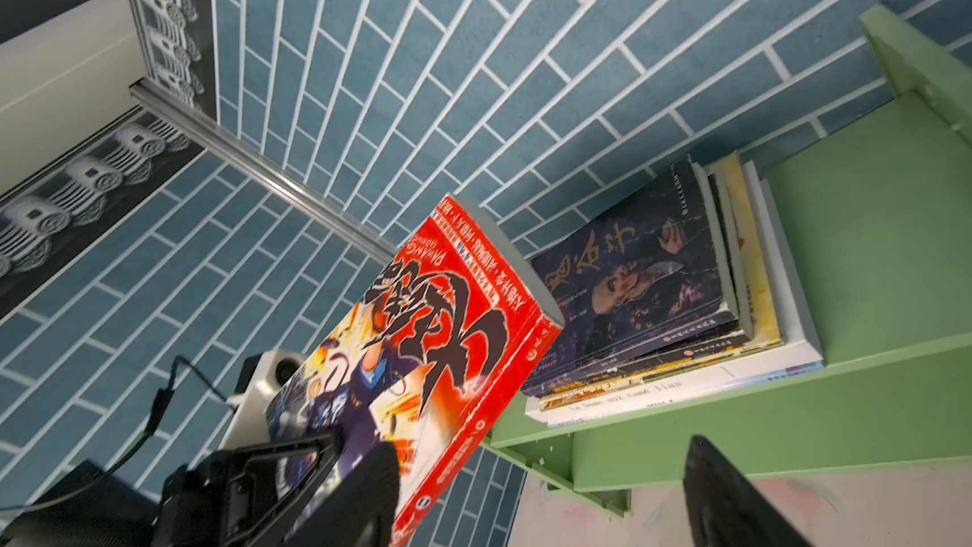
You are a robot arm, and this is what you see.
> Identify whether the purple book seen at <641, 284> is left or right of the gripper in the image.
right
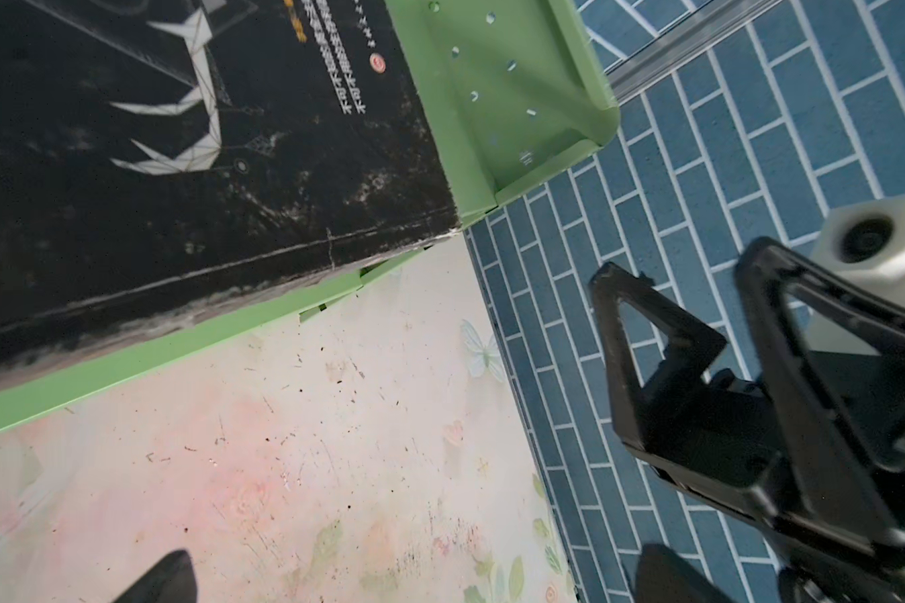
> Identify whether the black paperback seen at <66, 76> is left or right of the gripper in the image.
left
